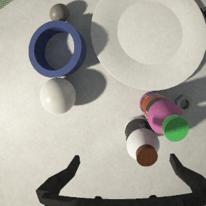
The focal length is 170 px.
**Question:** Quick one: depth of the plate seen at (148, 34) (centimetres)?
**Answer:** 29.6 centimeters

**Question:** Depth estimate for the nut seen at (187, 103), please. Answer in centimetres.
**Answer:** 31.1 centimeters

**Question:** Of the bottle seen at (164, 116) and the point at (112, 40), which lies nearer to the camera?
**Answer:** the bottle seen at (164, 116)

